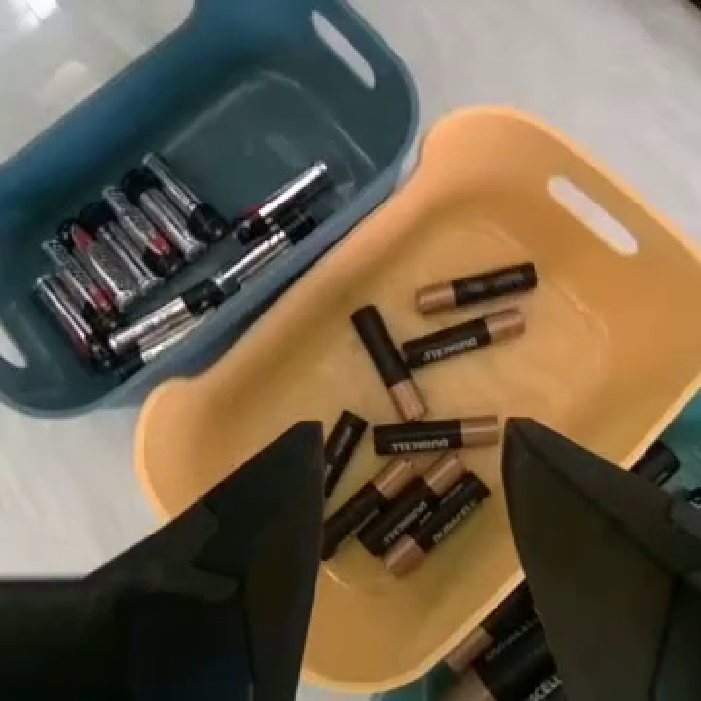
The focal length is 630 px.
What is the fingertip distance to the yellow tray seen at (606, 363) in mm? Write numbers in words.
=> One hundred thirty-four millimetres.
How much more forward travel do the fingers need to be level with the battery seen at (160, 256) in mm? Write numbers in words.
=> One hundred thirty-eight millimetres.
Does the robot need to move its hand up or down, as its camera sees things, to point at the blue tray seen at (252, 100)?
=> Up.
